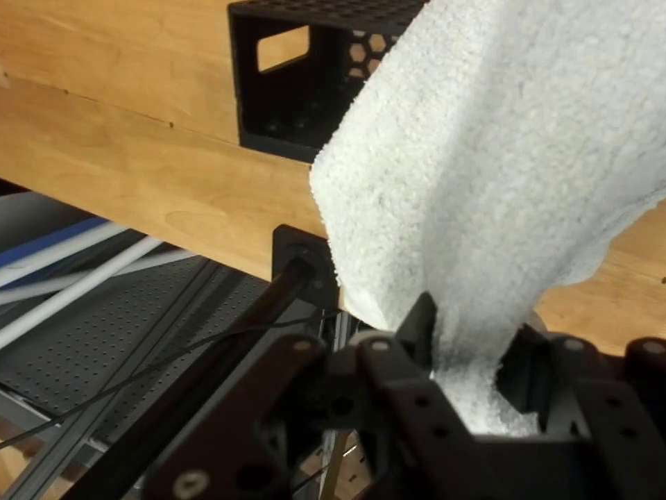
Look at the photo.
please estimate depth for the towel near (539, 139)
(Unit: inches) 5 inches.
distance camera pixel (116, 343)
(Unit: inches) 44 inches.
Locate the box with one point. (286, 103)
